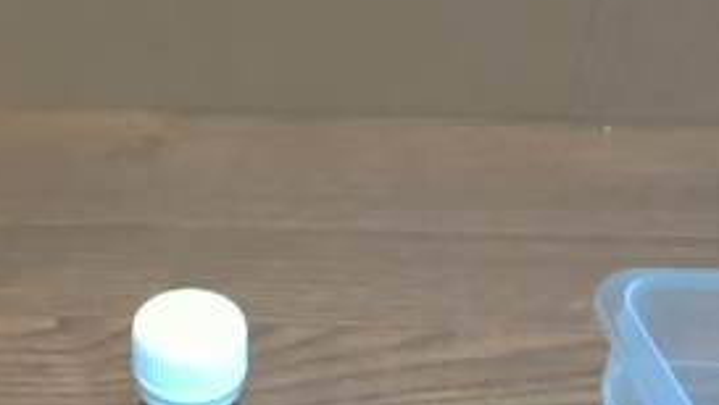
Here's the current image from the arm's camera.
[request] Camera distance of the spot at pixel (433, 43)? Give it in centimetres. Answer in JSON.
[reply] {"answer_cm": 60.7}
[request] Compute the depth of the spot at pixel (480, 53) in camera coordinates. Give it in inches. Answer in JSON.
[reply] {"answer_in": 24.3}
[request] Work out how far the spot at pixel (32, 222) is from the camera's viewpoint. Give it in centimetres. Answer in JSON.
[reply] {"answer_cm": 45.4}
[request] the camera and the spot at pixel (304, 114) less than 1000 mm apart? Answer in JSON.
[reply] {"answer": true}
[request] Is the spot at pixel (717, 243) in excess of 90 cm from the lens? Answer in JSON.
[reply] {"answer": false}
